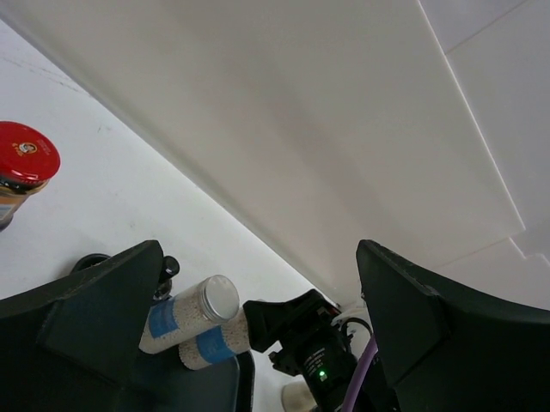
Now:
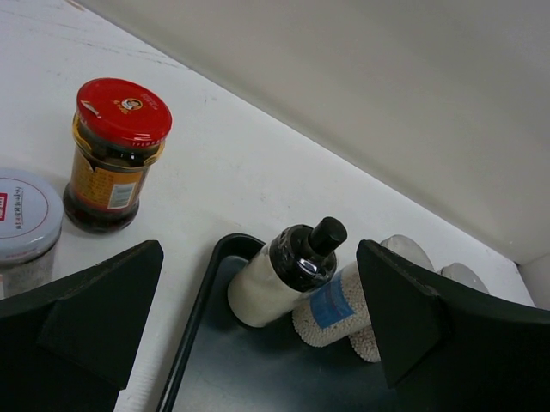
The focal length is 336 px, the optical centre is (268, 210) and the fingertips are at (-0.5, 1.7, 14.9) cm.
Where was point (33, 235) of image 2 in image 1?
out of view
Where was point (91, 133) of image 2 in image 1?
out of view
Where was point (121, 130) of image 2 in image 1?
[14, 168]
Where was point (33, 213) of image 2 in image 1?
out of view
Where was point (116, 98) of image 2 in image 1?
[15, 141]
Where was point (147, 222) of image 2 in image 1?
[16, 233]
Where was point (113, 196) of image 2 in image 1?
out of view
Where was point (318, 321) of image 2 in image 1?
[152, 332]
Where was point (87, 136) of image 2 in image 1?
out of view
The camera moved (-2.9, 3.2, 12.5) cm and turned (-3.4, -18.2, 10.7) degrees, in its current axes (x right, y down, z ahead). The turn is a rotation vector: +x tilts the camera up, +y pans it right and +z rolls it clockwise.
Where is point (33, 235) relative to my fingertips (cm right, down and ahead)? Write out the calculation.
Same point in image 1: out of view, so can't triangulate
Estimated depth ~ 19.8 cm
Right of the camera ~ -14.0 cm
Down from the camera ~ 1.5 cm
Offset = (right, down, depth) - fingertips = (-14.0, 1.5, 19.8) - (-0.5, 1.7, 14.9) = (-13.5, -0.2, 4.9) cm
Would the fingertips close on that exact spot? no
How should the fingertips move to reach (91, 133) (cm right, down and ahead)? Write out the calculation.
Same point in image 1: out of view, so can't triangulate
Estimated depth ~ 22.5 cm
Right of the camera ~ -12.0 cm
Down from the camera ~ -5.2 cm
Offset = (right, down, depth) - fingertips = (-12.0, -5.2, 22.5) - (-0.5, 1.7, 14.9) = (-11.5, -6.9, 7.6) cm
Would the fingertips close on that exact spot? no
